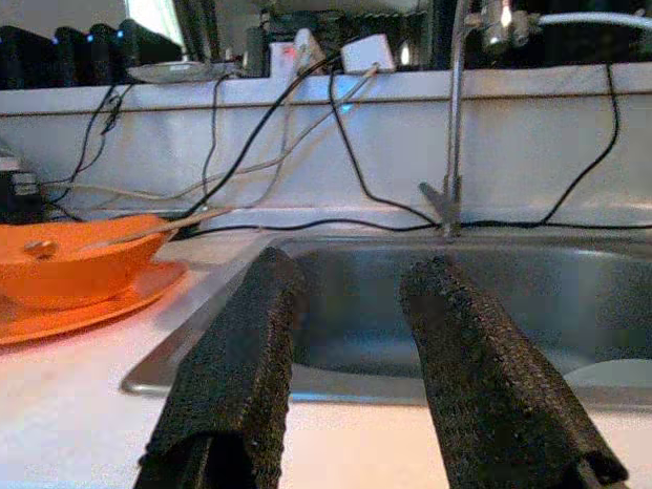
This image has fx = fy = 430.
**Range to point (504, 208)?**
Approximately 66.3 cm

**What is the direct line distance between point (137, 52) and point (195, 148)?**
Approximately 19.3 cm

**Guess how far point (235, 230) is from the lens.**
Approximately 68.3 cm

